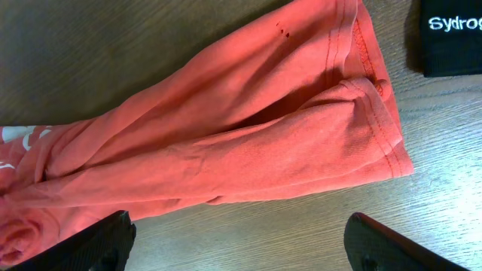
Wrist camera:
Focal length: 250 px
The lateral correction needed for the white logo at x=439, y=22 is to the right.
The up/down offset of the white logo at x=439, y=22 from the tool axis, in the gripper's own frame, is 7.2 cm up.
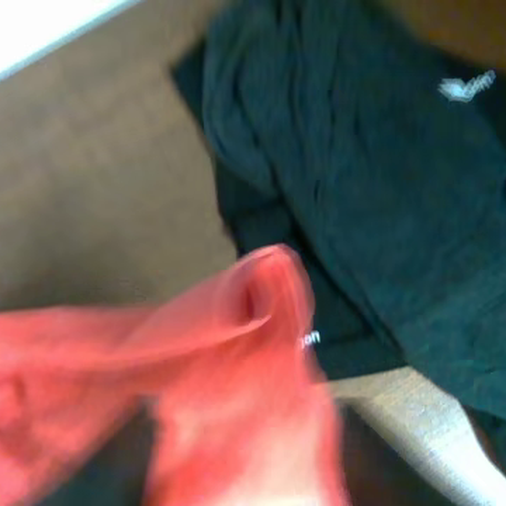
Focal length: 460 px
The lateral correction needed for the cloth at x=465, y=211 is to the right.
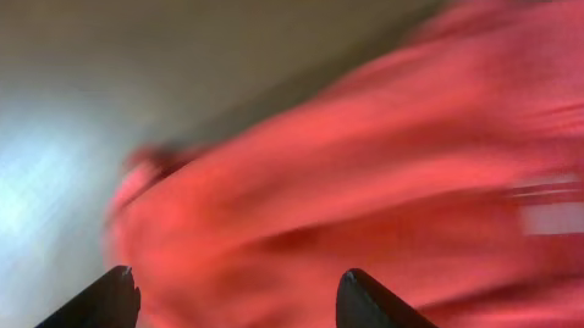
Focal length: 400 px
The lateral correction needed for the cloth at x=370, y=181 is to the right.
